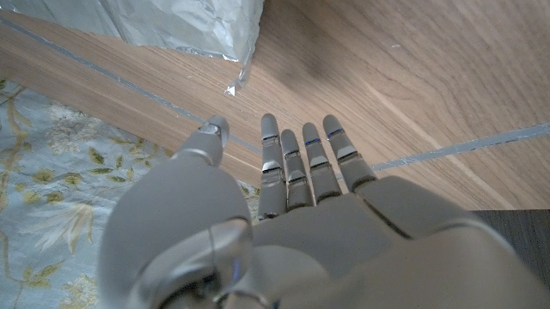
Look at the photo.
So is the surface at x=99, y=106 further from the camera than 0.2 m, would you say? Yes
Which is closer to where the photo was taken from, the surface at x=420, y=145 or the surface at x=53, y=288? surface at x=420, y=145
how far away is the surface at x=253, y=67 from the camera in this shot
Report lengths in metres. 0.22
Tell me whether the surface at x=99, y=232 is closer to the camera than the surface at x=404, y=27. No
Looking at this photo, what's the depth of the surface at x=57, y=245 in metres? 0.38
